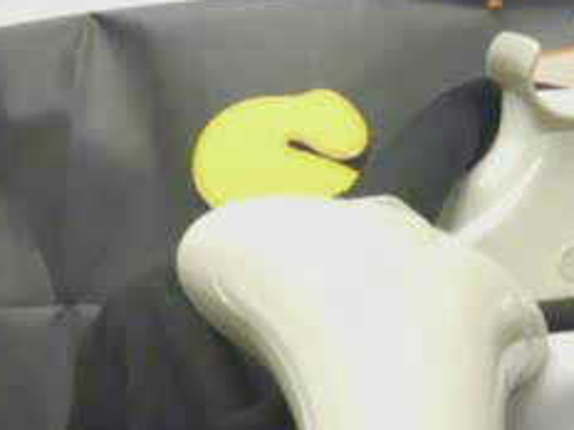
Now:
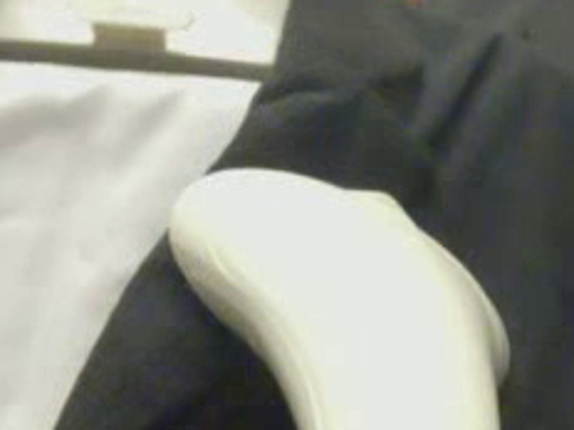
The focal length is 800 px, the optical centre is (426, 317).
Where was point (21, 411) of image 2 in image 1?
out of view
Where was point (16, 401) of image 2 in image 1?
out of view
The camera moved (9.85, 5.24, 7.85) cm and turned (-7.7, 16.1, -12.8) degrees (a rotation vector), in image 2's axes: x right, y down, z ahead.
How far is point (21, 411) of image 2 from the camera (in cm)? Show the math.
Same point in image 1: out of view, so can't triangulate
Depth ≈ 19.9 cm
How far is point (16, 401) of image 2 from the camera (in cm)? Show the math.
Same point in image 1: out of view, so can't triangulate
Depth ≈ 19.9 cm
